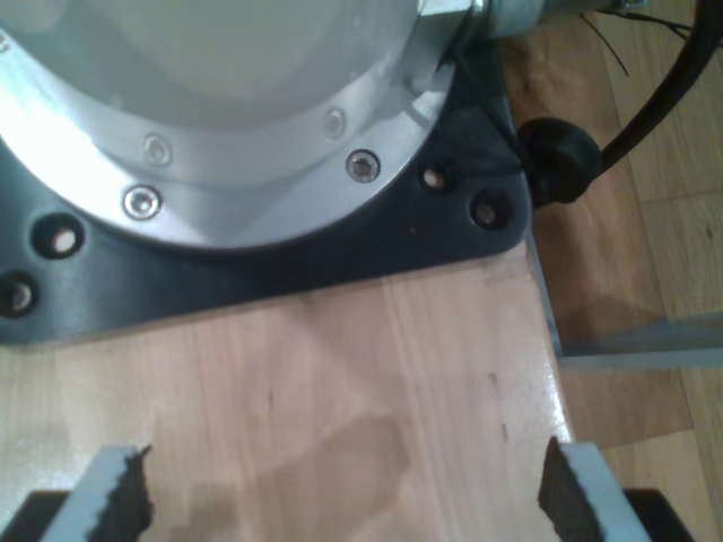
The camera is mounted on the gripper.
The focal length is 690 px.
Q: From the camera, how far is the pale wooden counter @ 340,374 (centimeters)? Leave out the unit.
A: 18.3
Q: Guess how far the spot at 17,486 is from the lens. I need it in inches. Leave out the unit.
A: 6.6
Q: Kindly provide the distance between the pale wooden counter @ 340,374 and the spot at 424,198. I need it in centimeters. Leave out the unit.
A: 5.1
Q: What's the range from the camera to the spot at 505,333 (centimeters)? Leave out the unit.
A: 19.1
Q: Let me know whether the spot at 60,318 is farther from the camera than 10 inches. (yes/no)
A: No.
